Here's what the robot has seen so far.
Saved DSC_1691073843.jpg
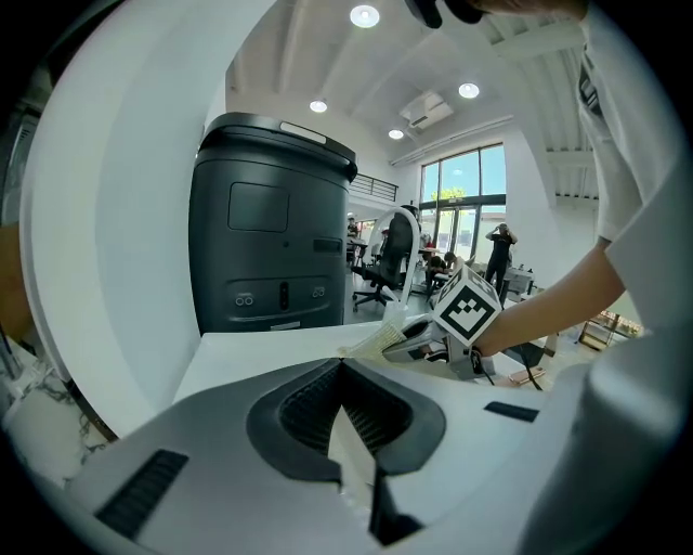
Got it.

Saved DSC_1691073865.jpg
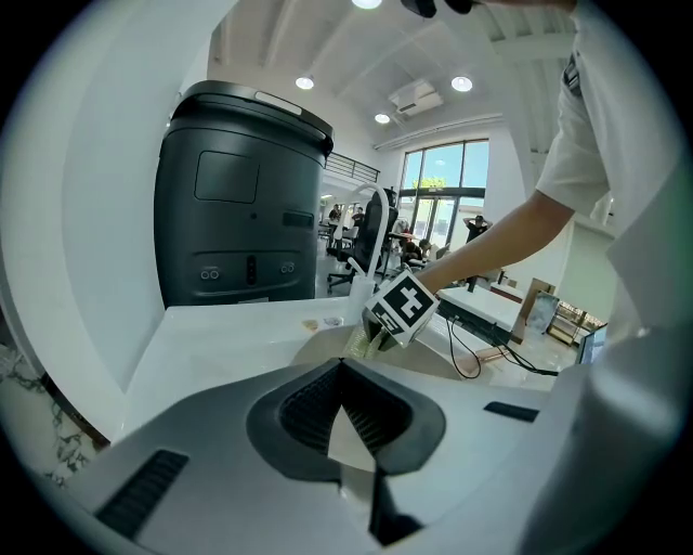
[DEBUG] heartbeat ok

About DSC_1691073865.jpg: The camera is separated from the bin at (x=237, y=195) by 33.9 centimetres.
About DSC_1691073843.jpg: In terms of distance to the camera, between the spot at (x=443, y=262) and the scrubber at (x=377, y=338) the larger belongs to the spot at (x=443, y=262).
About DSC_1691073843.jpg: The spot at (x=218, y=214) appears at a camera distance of 31.8 centimetres.
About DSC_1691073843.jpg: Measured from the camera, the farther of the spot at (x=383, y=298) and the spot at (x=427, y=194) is the spot at (x=427, y=194).
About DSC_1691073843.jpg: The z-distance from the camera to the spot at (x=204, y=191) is 28.9 centimetres.
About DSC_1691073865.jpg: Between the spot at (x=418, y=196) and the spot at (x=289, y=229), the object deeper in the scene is the spot at (x=418, y=196).
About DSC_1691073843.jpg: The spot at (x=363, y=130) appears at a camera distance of 435.9 centimetres.
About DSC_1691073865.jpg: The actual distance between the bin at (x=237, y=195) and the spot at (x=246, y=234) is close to 10.2 centimetres.
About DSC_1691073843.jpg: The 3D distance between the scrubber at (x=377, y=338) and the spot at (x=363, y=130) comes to 649.8 centimetres.
